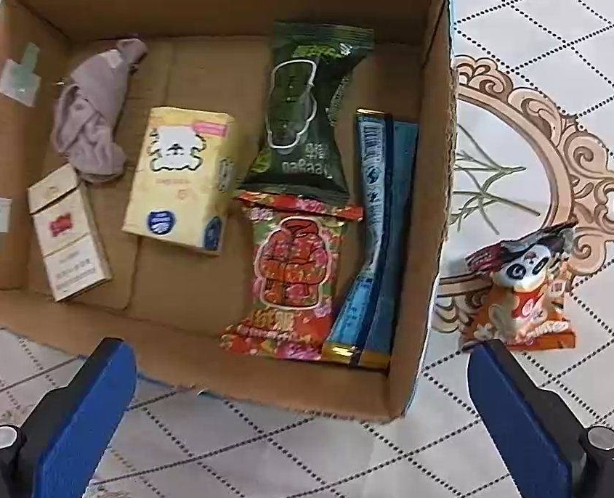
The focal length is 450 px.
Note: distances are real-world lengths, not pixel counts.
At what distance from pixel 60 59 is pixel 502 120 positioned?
390 mm

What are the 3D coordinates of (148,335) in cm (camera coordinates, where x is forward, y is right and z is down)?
(29.3, -10.9, 6.1)

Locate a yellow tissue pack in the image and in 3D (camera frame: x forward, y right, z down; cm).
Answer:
(179, 180), at (28.7, -8.5, -4.5)

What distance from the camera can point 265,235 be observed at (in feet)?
0.930

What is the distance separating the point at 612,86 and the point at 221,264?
355 millimetres

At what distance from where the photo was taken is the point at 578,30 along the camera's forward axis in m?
0.300

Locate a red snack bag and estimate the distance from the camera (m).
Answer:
(293, 282), 0.286 m

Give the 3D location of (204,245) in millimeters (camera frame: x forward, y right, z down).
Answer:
(291, -68, -2)

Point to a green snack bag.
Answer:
[307, 111]

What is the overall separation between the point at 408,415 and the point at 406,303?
101mm

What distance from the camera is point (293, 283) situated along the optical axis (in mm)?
286

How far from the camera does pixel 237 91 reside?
33.0cm

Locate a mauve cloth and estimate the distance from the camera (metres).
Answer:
(93,115), 0.301 metres

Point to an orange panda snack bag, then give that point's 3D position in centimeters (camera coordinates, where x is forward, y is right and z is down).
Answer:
(518,298), at (25.2, 12.9, 3.2)

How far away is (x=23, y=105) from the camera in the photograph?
0.316m

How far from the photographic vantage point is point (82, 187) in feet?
1.104

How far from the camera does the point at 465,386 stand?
301 millimetres

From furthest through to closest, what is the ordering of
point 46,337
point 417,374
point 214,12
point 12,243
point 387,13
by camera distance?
1. point 12,243
2. point 214,12
3. point 387,13
4. point 46,337
5. point 417,374

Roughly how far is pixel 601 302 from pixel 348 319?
20.1 centimetres

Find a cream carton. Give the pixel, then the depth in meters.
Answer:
(69, 235), 0.329 meters

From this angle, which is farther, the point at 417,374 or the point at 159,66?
the point at 159,66

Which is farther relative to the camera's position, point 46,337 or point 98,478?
point 98,478

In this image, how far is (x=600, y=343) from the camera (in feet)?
0.943
